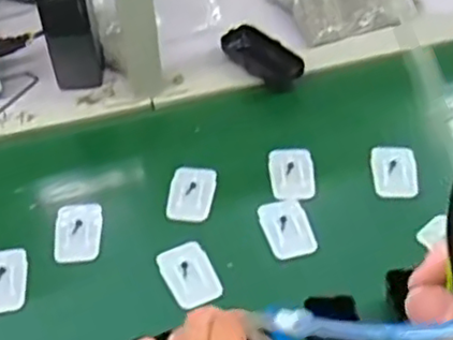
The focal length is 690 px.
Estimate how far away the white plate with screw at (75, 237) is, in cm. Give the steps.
Edge pixels: (78, 204), (78, 263)
Actual span ≈ 5.8 cm
Apparent span = 263 - 204 = 59 px
Distance from the camera = focal length * actual span / apparent span = 690 * 5.8 / 59 = 67.8 cm
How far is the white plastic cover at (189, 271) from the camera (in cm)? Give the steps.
Edge pixels: (175, 246), (204, 304)
Actual span ≈ 6.1 cm
Apparent span = sqrt((204 - 175)^2 + (304 - 246)^2) = 65 px
Distance from the camera = focal length * actual span / apparent span = 690 * 6.1 / 65 = 64.8 cm
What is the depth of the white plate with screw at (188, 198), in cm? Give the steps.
Edge pixels: (191, 167), (191, 222)
Actual span ≈ 5.7 cm
Apparent span = 222 - 167 = 55 px
Distance from the camera = focal length * actual span / apparent span = 690 * 5.7 / 55 = 71.5 cm
